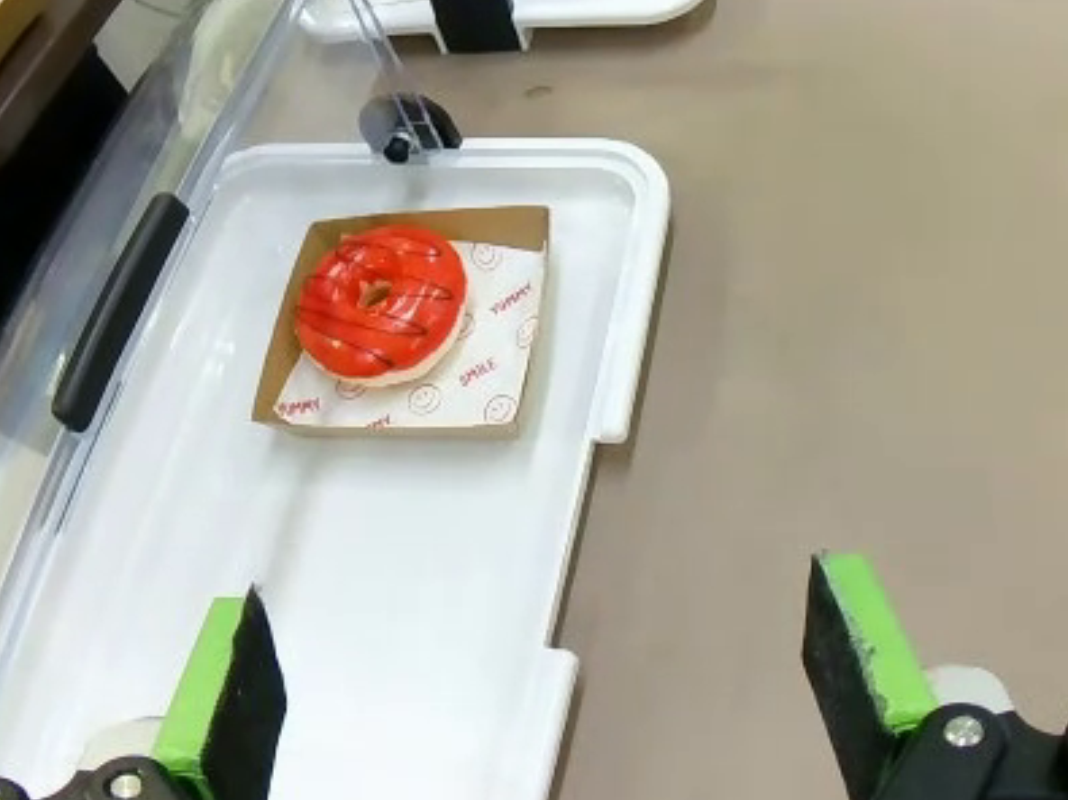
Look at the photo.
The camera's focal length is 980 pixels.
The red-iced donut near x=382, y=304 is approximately 8.7 cm in width.
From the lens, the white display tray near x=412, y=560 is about 44.9 cm away.
